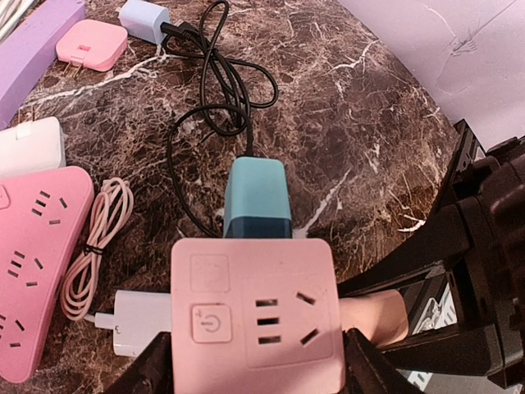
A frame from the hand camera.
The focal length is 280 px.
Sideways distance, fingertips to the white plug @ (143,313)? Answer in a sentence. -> For the fingers to line up with the white plug @ (143,313), the hand should shift 6.7 centimetres left.
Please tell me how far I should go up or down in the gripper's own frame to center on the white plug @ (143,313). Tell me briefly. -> You'd move 3.2 centimetres down.
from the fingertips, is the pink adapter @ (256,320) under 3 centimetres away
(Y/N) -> Y
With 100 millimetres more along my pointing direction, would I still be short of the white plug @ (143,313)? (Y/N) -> N
